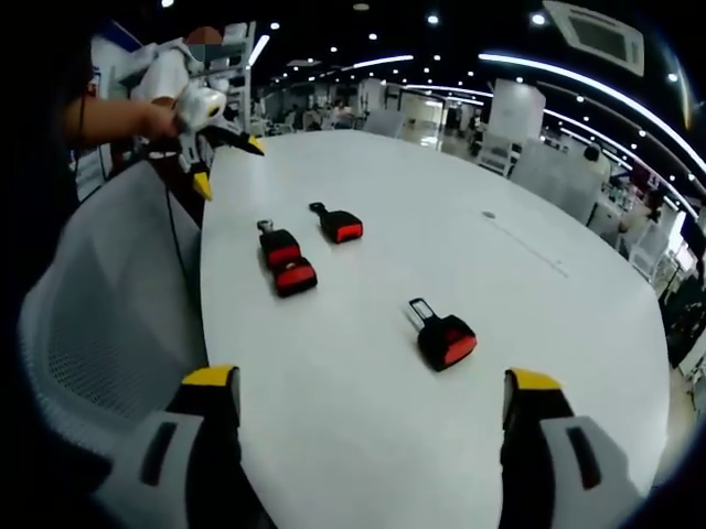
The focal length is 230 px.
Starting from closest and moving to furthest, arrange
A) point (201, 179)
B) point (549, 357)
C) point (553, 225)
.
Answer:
point (549, 357) < point (201, 179) < point (553, 225)

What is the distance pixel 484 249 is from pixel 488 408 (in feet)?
0.96

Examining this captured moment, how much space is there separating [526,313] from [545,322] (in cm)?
3.7

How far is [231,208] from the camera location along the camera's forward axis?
0.46 meters

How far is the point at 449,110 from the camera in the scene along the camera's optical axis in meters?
4.86

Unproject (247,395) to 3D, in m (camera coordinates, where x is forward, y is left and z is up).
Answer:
(0.173, 0.103, -0.115)

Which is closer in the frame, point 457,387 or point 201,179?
point 457,387

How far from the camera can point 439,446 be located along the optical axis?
0.15 meters

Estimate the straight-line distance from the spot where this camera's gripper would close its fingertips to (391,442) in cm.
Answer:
8.8

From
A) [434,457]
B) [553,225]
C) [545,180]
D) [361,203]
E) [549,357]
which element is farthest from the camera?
[545,180]

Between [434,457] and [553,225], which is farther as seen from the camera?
[553,225]

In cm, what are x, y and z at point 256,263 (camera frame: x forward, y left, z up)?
(31.5, 15.1, 0.8)

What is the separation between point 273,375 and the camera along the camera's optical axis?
0.631 feet

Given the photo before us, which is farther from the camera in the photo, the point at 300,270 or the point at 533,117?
the point at 533,117

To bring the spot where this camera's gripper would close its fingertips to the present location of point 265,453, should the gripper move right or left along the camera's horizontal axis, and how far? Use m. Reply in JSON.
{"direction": "left", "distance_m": 0.082}

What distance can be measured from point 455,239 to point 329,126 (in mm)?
5404

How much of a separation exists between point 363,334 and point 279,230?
0.20 m

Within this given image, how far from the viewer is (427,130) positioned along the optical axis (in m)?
4.79

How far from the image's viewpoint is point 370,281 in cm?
30.3

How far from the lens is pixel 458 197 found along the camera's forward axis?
0.58m

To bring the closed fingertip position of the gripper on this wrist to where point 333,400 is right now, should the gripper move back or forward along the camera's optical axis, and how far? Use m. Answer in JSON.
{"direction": "forward", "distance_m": 0.055}

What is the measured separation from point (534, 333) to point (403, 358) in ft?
0.63

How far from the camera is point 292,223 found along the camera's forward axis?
41.0 cm

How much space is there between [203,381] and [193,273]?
1.078 ft

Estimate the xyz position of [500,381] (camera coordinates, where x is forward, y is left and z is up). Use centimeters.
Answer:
(19.3, -14.7, -11.9)

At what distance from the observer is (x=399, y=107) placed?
4.84 meters

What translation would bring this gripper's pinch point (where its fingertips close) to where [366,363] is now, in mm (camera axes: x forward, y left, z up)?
(87, -2, -29)
